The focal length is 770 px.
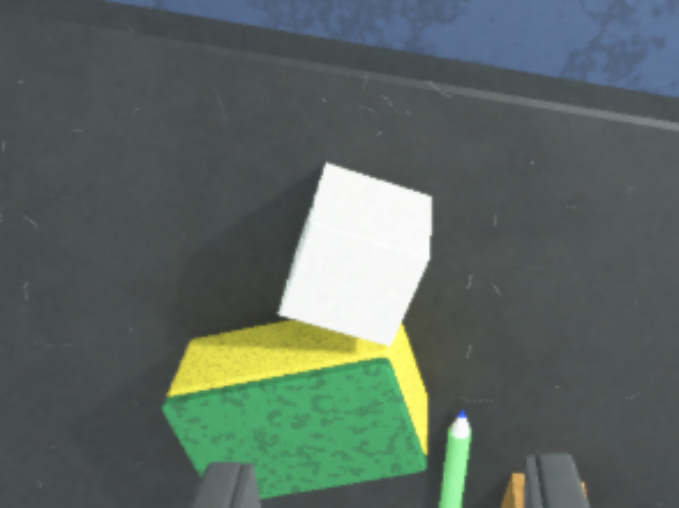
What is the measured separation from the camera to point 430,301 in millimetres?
308

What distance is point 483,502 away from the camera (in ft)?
1.220

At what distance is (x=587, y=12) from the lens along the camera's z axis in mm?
818

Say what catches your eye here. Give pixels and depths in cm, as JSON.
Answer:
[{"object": "pen", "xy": [451, 492], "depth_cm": 35.6}, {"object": "block", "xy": [359, 257], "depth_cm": 25.0}, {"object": "sponge", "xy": [301, 407], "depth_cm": 29.3}]

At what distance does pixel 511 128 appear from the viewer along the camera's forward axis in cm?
26.0
